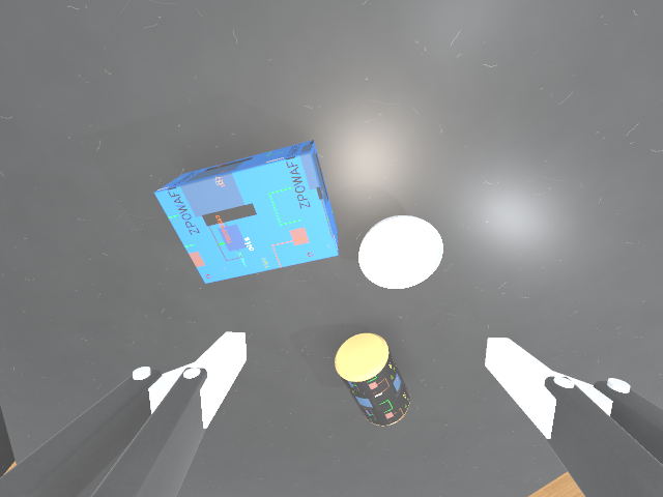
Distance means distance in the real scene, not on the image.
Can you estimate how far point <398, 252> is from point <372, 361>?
14.0 centimeters.

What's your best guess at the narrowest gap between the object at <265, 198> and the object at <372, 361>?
16.1 centimeters.

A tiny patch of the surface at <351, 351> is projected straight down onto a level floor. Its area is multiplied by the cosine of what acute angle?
90°.

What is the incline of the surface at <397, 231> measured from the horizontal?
0°.

